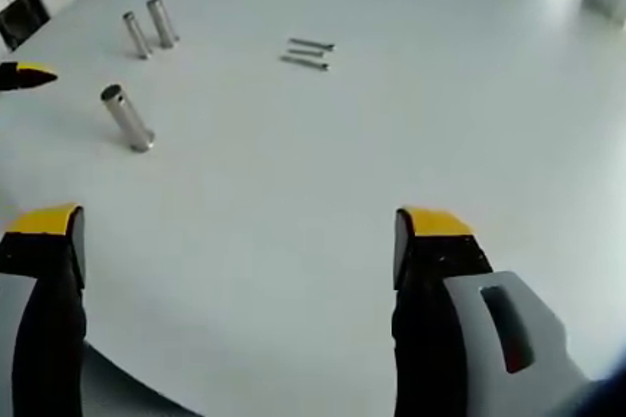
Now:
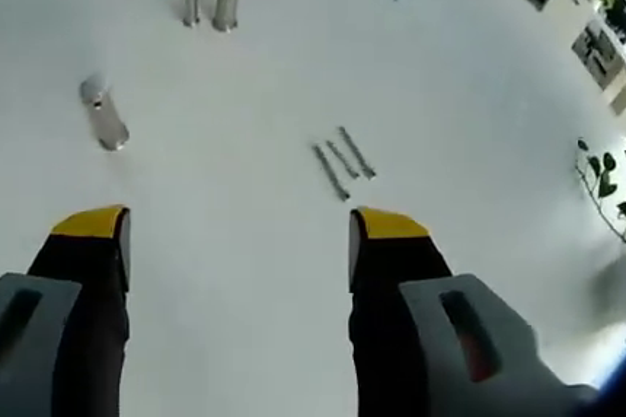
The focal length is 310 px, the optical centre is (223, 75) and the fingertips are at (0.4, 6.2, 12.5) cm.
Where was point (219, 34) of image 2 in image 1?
[170, 50]
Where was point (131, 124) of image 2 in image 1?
[151, 126]
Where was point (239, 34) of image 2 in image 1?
[185, 41]
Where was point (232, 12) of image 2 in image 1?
[170, 30]
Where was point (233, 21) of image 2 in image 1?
[175, 36]
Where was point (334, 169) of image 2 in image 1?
[304, 59]
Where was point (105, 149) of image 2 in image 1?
[139, 152]
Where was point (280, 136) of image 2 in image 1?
[255, 67]
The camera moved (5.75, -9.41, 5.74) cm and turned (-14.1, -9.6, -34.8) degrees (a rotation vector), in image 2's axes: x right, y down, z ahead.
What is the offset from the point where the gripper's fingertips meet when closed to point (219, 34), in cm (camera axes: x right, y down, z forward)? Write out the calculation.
Match in image 1: (170, 50)
Lens distortion: small
With the camera's turn undone = (170, 50) rotated by (14.1, 9.6, 34.8) degrees = (266, -37)
Shift in y = -37 - 34 = -71 px
Pixels from centre = -37 - 75 = -112 px
Depth = (focal length * move down - pixels from centre * move ahead) / shift = (310 * (-9.41) - (-112) * 5.74) / (-71) = (-2917.1 - (-642.88)) / (-71) = -2274.22 / (-71) = 32.0 cm
Right of the camera = (x - centre x) * depth / focal length = (219 - 223) * 32.0 / 310 = -0.4 cm
Down from the camera = (y - centre y) * depth / focal length = (34 - 75) * 32.0 / 310 = -4.2 cm
Offset = (right, down, depth) - fingertips = (-0.4, -4.2, 32.0) - (0.4, 6.2, 12.5) = (-0.8, -10.4, 19.5) cm
Between the fingers? no
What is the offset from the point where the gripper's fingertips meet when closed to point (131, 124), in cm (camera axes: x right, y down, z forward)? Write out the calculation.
Match in image 1: (151, 126)
Lens distortion: small
With the camera's turn undone = (151, 126) rotated by (14.1, 9.6, 34.8) degrees = (208, 19)
Shift in y = 19 - 124 = -105 px
Pixels from centre = 19 - 75 = -56 px
Depth = (focal length * move down - pixels from centre * move ahead) / shift = (310 * (-9.41) - (-56) * 5.74) / (-105) = (-2917.1 - (-321.44)) / (-105) = -2595.66 / (-105) = 24.7 cm
Right of the camera ~ -7.7 cm
Down from the camera ~ 4.1 cm
Offset = (right, down, depth) - fingertips = (-7.7, 4.1, 24.7) - (0.4, 6.2, 12.5) = (-8.1, -2.1, 12.2) cm
Between the fingers? no
